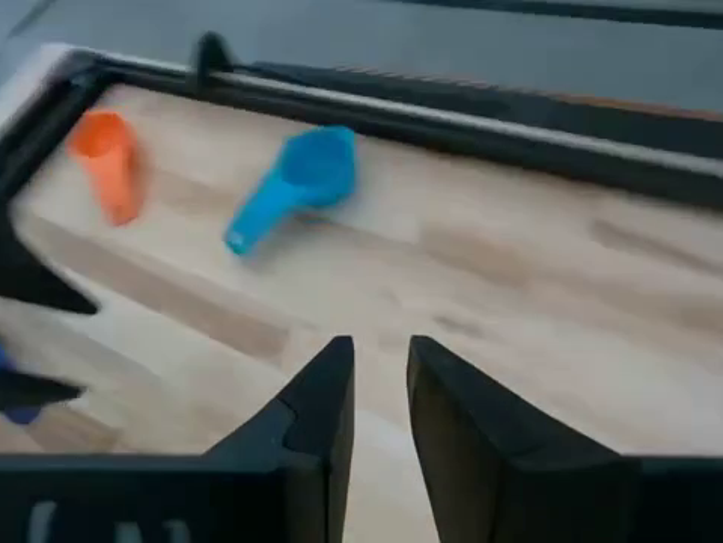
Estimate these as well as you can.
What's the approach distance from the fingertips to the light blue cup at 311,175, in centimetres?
The light blue cup at 311,175: 34.3 cm.
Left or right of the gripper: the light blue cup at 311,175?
Left, I think.
